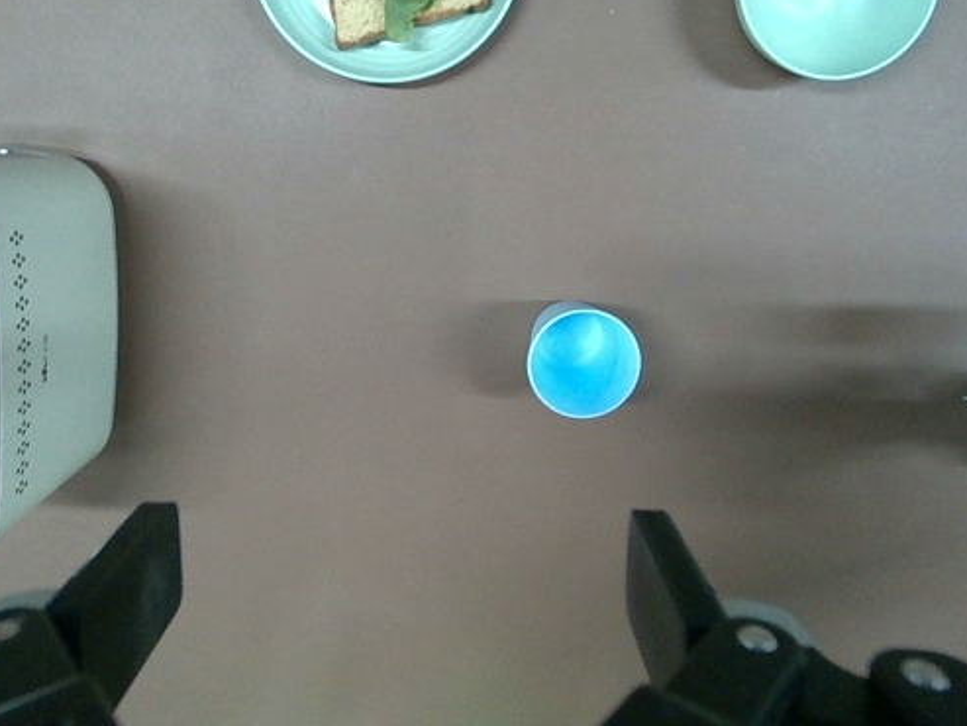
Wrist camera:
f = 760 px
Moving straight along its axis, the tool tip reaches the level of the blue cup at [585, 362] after 16.5 inches.
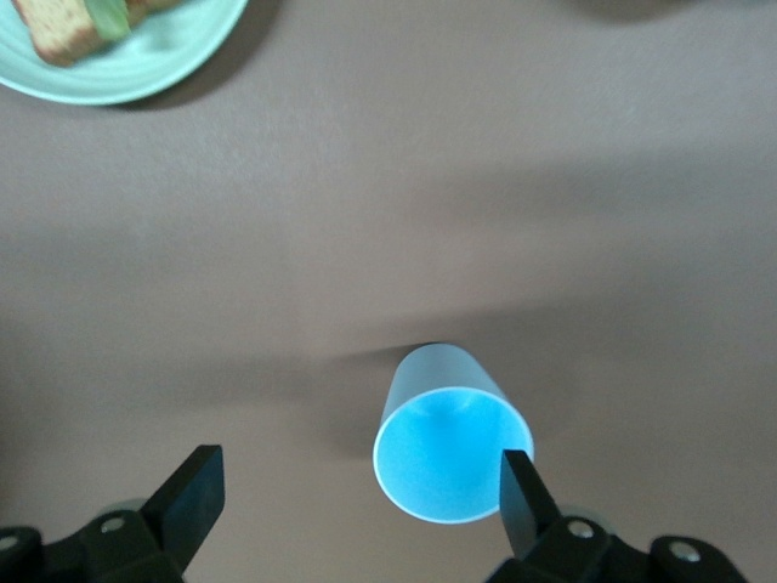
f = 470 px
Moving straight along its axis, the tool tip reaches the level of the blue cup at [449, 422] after 5.6 inches.
